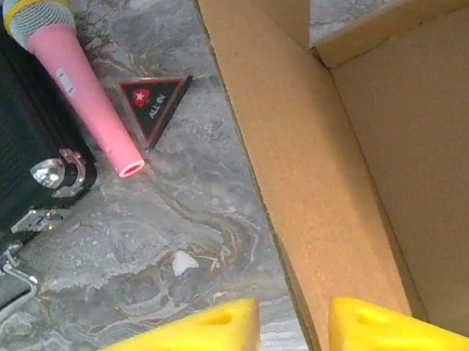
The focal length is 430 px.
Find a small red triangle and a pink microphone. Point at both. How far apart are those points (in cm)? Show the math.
Small red triangle: at (154, 103), depth ≈ 33.8 cm
Pink microphone: at (80, 95), depth ≈ 33.0 cm
Difference across the image ≈ 5.6 cm
Depth difference = 33.8 - 33.0 = 0.8 cm
Total distance = sqrt(difference across the image^2 + depth difference^2) = sqrt(5.6^2 + 0.8^2) = 5.7 cm
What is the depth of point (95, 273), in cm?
34.7
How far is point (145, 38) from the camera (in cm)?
35.4
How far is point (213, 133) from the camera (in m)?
0.330
